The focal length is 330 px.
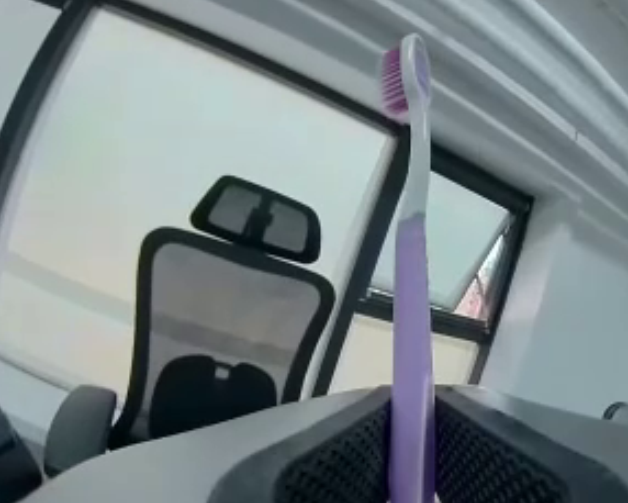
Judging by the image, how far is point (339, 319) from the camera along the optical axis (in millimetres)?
1575

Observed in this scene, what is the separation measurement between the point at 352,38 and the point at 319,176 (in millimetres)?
643

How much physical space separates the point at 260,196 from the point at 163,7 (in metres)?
1.079

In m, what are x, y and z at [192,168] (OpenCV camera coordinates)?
(-0.550, -0.359, 1.476)

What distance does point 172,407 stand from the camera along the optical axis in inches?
31.30

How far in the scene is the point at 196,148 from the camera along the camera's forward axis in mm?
1469

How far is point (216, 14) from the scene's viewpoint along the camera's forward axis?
1174mm

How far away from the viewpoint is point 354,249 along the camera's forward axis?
1.590 meters

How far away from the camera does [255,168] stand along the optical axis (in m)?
1.523

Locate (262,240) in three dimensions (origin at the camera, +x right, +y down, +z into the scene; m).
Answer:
(-0.145, -0.030, 0.958)

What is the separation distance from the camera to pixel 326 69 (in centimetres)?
130.7

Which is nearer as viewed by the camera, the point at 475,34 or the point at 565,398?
the point at 475,34

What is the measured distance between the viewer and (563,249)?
148.0cm

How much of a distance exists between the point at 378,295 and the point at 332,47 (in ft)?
3.783

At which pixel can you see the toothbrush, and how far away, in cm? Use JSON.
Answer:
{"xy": [411, 321], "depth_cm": 10.2}

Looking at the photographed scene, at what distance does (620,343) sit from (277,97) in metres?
2.715

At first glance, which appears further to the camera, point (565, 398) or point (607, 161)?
point (565, 398)

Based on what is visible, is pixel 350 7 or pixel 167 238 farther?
pixel 350 7
